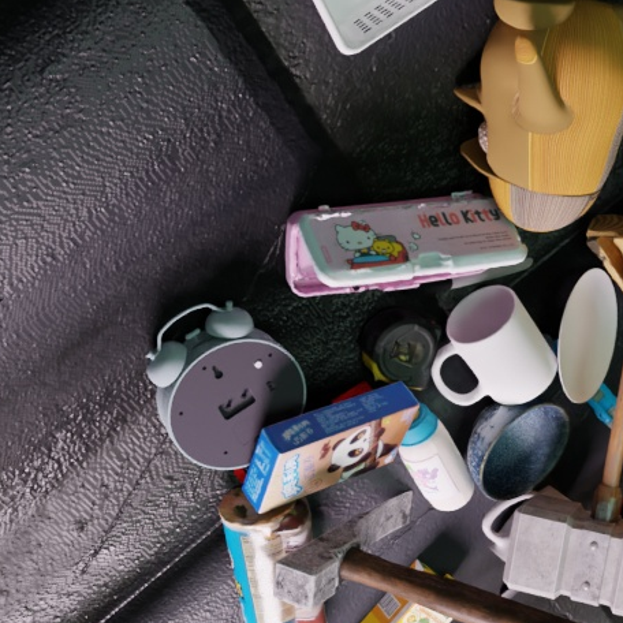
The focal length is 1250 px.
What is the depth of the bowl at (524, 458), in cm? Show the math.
Edge pixels: (468, 444), (567, 444)
True span ~ 9.8 cm
Apparent span = 567 - 468 = 99 px
Distance = focal length * true span / apparent span = 1250 * 9.8 / 99 = 123.7 cm
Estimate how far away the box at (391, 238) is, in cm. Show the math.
Edge pixels: (285, 255), (519, 232)
True span ~ 20.3 cm
Apparent span = sqrt((519 - 285)**2 + (255 - 232)**2) = 235 px
Distance = focal length * true span / apparent span = 1250 * 20.3 / 235 = 108.0 cm
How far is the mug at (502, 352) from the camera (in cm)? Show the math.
Edge pixels: (431, 366), (557, 366)
True span ~ 11.9 cm
Apparent span = 557 - 431 = 126 px
Distance = focal length * true span / apparent span = 1250 * 11.9 / 126 = 118.1 cm
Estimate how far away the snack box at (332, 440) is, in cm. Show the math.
Edge pixels: (244, 479), (421, 406)
True span ~ 17.0 cm
Apparent span = sqrt((421 - 244)**2 + (479 - 406)**2) = 191 px
Distance = focal length * true span / apparent span = 1250 * 17.0 / 191 = 111.3 cm
